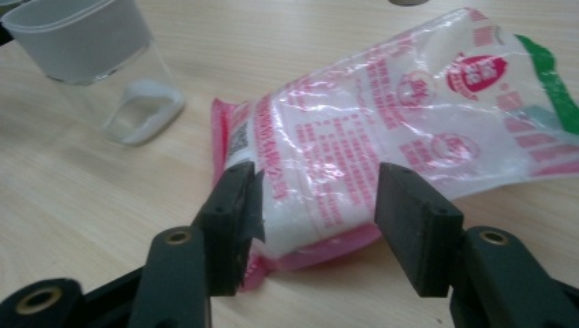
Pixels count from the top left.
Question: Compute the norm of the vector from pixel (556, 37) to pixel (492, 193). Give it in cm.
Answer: ~19.8 cm

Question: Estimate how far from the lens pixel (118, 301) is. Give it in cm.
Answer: About 6.2 cm from the camera.

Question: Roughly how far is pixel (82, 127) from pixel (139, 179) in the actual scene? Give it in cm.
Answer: They're about 11.2 cm apart.

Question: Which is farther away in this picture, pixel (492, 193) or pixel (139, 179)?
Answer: It's pixel (139, 179).

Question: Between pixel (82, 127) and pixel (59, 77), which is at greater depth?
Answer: Looks like pixel (82, 127).

